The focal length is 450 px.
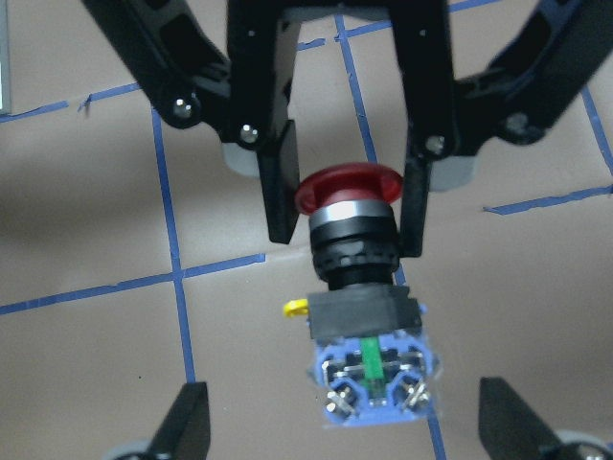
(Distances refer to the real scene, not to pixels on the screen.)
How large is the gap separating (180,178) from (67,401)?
0.28 m

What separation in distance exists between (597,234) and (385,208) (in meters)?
0.40

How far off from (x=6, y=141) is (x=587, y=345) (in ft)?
2.30

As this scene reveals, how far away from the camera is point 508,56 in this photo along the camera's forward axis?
12.8cm

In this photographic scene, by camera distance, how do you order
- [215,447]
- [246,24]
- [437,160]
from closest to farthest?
1. [246,24]
2. [437,160]
3. [215,447]

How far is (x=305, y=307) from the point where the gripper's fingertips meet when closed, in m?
0.03

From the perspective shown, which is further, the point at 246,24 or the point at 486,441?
the point at 486,441

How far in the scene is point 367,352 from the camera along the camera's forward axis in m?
0.15

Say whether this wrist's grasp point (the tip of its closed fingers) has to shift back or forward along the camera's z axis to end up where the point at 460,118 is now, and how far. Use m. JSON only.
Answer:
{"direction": "back", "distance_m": 0.033}

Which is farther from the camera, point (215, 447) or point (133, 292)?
point (133, 292)

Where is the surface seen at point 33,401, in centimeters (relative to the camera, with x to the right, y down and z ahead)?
(-30.6, 19.0, 49.2)

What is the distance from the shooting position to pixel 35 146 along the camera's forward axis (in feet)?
1.80

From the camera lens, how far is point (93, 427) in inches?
18.86

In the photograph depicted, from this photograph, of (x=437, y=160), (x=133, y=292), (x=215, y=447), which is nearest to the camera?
(x=437, y=160)

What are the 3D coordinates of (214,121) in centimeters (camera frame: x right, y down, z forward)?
(-2.8, -3.2, 13.1)

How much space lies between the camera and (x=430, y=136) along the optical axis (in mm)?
127

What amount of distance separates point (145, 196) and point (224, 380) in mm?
228

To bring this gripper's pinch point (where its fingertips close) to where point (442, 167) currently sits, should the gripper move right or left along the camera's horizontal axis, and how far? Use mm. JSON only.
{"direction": "right", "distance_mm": 29}

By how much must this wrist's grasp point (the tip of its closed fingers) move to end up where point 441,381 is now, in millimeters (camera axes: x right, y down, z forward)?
(122, 95, 288)

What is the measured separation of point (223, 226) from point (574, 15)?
1.426 ft

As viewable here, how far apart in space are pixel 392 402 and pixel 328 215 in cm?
6.7

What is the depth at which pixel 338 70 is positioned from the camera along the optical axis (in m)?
0.52

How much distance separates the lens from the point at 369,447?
0.45 m

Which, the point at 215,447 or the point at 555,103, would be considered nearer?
the point at 555,103

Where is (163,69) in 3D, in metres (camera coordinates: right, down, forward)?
(-0.039, -0.043, 0.119)

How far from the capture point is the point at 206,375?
47.6 cm

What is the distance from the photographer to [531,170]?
0.47 m
